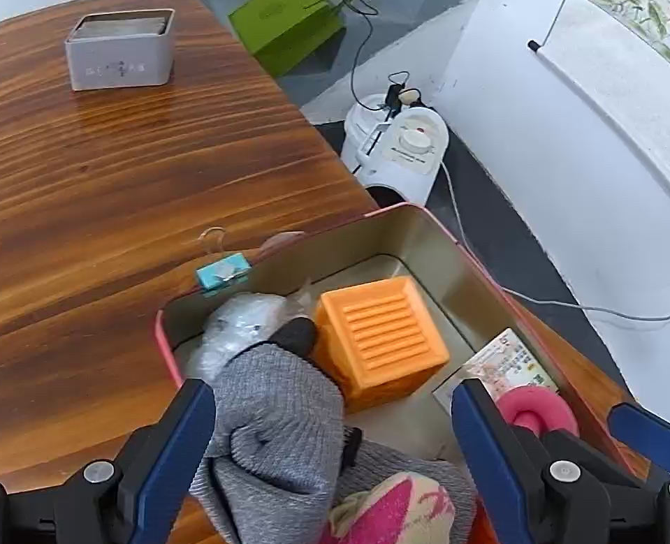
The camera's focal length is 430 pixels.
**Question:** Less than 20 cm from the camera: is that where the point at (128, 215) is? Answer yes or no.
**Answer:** No.

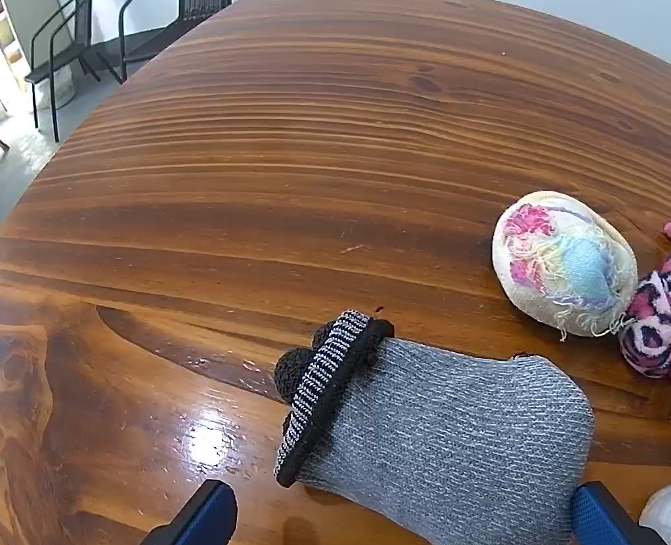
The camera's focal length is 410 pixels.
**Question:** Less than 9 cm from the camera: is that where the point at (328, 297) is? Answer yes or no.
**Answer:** No.

